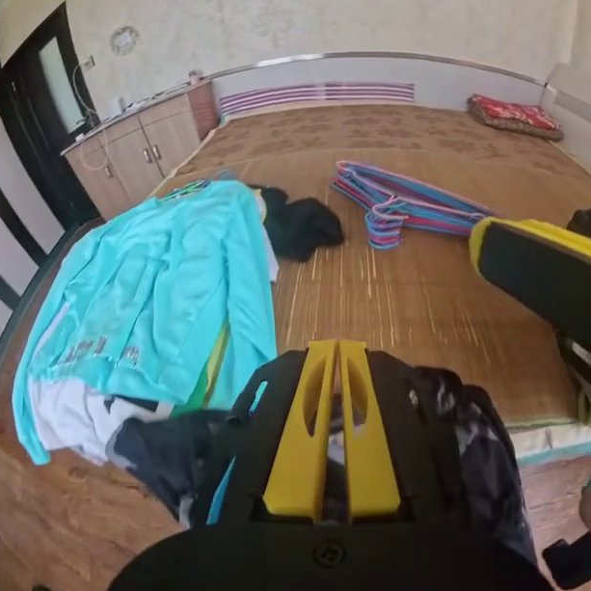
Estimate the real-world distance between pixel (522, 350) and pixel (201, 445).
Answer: 559 millimeters
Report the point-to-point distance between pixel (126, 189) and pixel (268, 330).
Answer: 2198 millimeters
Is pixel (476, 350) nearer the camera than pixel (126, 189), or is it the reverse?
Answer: pixel (476, 350)
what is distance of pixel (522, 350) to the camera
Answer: 382 millimeters
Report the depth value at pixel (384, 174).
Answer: 700 millimeters
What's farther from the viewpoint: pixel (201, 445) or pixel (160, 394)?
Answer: pixel (160, 394)
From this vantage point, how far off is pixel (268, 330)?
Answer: 464 millimeters
